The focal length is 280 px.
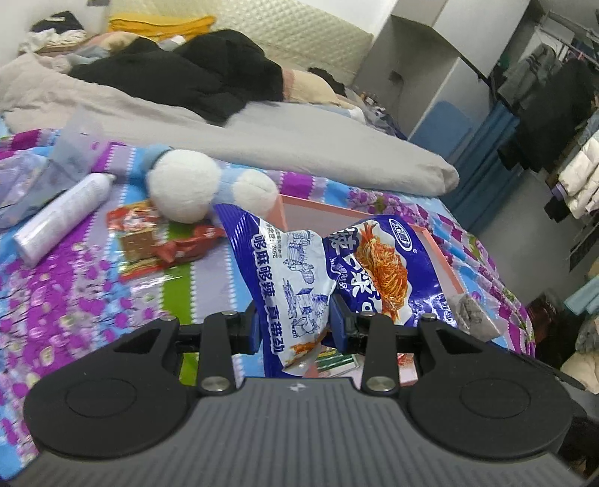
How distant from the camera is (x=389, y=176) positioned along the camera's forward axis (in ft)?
2.790

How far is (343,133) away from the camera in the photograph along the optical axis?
901 millimetres

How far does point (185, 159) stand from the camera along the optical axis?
0.434 metres

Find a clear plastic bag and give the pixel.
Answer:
[41, 168]

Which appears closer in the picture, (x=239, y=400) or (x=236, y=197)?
(x=239, y=400)

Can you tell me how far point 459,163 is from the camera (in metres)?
2.299

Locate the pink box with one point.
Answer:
(438, 263)

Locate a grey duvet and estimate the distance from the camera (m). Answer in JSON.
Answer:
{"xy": [262, 138], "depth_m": 0.671}

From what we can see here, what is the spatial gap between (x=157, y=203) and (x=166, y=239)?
0.204 ft

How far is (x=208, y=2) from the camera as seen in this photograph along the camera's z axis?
1195 mm

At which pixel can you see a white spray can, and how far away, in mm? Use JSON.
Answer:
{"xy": [60, 221], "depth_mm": 312}

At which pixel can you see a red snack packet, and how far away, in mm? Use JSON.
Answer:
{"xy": [150, 239], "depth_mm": 412}

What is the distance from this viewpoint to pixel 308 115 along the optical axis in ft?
2.971

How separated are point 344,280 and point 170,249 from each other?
305mm

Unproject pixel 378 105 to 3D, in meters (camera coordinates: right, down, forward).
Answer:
(0.643, -1.072, 2.062)

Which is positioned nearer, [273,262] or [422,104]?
[273,262]

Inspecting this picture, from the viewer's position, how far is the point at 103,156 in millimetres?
426

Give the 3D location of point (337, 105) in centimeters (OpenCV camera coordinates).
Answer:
(17.2, -60.1, 118.8)

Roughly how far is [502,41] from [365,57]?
117.3 centimetres

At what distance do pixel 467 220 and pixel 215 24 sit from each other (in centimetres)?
255.8

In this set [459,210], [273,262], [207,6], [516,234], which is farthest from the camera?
[459,210]

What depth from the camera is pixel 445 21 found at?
3.991ft
